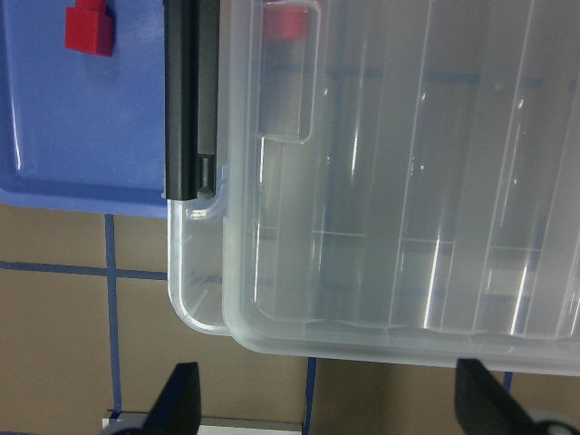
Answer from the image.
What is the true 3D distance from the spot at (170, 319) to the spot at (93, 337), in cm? approximately 10.0 centimeters
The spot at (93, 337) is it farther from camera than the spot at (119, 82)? yes
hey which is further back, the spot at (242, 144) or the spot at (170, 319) the spot at (170, 319)
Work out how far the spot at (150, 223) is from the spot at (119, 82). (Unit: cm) approximately 15.1 centimeters
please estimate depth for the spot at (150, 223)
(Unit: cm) approximately 47.1 centimeters
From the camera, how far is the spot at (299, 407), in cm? approximately 52.9 centimeters
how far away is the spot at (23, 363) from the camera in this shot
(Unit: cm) approximately 52.2 centimeters
